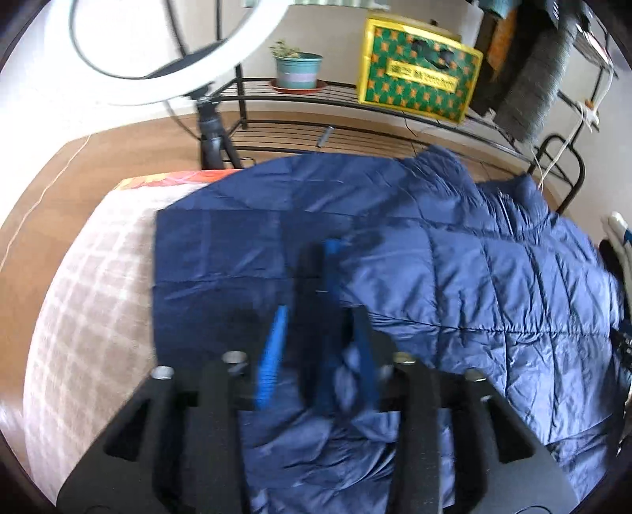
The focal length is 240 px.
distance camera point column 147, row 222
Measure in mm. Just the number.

212

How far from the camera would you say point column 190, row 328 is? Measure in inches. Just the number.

4.9

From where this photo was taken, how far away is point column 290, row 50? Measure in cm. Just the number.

53.9

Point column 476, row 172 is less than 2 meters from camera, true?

Yes.

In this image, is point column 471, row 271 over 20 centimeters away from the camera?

No.

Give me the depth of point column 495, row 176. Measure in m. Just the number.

0.838

